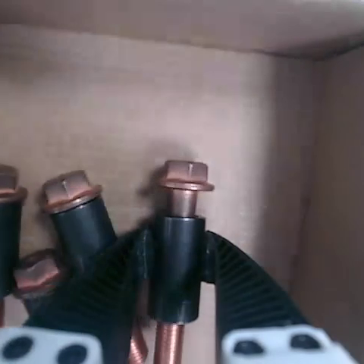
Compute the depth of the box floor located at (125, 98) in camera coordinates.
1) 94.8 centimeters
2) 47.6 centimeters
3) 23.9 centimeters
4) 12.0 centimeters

4)

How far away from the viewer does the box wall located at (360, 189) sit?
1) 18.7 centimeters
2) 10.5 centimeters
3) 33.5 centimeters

2)

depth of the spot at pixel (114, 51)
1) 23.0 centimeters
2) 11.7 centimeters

2)

